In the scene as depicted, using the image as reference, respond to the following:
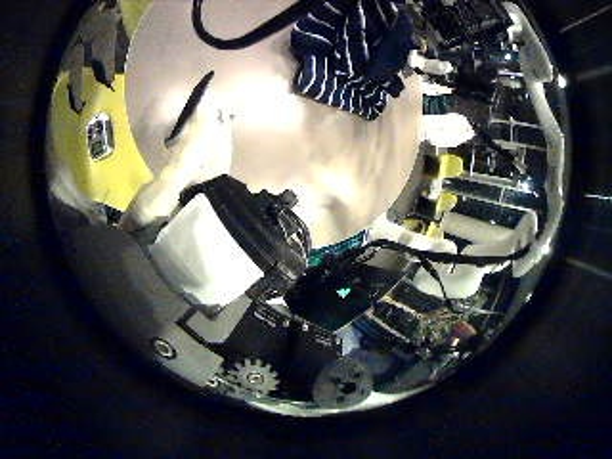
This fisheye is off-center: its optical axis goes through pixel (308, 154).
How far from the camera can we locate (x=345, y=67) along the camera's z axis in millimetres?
226

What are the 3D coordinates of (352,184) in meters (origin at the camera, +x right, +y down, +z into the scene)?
(0.100, 0.067, 0.314)

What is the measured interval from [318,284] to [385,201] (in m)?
0.329

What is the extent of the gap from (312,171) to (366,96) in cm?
19.2

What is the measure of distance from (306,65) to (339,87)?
0.073 meters

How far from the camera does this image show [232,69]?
0.170m

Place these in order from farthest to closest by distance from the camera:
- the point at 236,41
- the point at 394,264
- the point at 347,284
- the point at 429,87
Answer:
the point at 394,264 → the point at 429,87 → the point at 347,284 → the point at 236,41

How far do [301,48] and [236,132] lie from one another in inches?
6.65

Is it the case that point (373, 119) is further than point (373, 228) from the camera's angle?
No

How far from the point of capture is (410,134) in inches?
18.03

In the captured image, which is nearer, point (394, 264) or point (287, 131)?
point (287, 131)

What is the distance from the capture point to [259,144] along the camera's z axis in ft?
0.667

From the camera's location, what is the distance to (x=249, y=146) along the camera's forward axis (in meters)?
0.197

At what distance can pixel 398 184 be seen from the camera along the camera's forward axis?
44.2 cm

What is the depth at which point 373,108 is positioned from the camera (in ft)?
0.988

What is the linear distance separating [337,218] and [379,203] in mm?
168

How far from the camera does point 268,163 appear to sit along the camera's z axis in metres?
0.214

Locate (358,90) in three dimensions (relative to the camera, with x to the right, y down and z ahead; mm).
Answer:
(103, -131, 272)

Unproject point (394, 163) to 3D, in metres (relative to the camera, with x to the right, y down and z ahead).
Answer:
(0.270, 0.027, 0.410)

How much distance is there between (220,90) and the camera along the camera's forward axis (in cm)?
16.7

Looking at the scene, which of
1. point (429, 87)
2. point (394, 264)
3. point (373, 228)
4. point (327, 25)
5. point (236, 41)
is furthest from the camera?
point (394, 264)

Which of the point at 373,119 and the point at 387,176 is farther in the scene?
the point at 387,176

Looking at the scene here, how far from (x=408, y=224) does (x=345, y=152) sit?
297.2cm
